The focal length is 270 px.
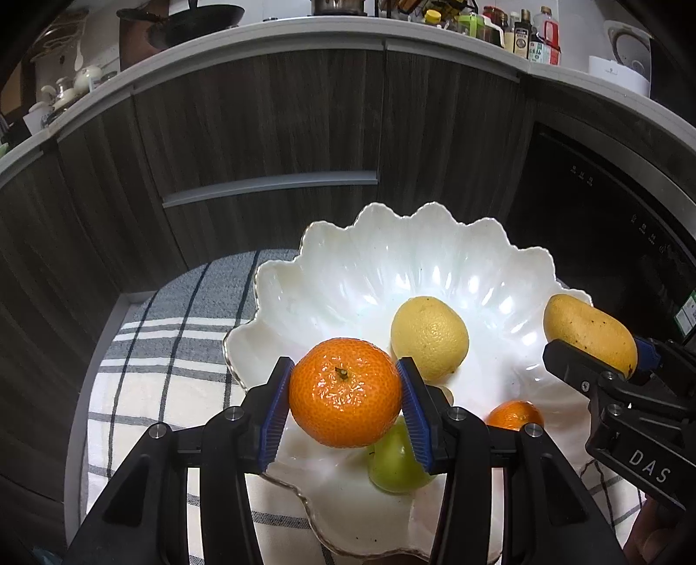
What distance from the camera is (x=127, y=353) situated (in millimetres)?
205

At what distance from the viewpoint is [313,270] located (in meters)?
0.22

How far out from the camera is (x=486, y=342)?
0.719 ft

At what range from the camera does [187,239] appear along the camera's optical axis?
26.82 inches

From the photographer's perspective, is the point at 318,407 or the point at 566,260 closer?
the point at 318,407

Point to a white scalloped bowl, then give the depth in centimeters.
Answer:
(435,244), 25.1 centimeters

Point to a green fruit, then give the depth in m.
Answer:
(394,465), 0.115 m

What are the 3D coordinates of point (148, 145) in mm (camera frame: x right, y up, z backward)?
(-492, 376, -454)

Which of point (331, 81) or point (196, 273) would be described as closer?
point (196, 273)

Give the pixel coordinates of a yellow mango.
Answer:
(590, 333)

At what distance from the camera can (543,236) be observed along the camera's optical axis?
52.9 centimetres

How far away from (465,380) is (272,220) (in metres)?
0.62

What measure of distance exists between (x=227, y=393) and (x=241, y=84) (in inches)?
23.18

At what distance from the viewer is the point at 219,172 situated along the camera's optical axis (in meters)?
0.56

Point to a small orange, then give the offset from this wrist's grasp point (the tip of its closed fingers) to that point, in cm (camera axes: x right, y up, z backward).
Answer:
(516, 415), offset (11.0, -4.2, -0.3)

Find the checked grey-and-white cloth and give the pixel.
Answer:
(165, 348)

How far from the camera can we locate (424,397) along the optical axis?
84 millimetres

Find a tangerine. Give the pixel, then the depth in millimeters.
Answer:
[346,391], 89 millimeters

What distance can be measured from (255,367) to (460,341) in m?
0.13

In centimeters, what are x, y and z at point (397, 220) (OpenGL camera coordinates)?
(5.0, 7.3, -24.7)

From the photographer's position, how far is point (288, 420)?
0.476 ft

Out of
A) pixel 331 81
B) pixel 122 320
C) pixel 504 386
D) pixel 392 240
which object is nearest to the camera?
pixel 504 386

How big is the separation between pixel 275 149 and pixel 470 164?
0.50 meters
